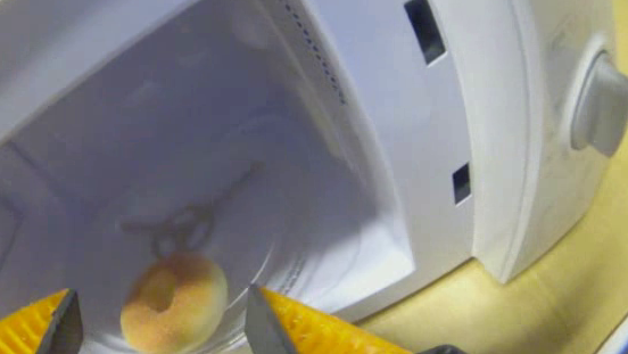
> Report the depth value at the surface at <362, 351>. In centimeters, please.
10.9
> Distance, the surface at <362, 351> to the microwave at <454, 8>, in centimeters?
11.8
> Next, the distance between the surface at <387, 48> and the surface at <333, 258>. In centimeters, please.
14.4
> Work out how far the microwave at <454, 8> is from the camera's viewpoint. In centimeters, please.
9.4
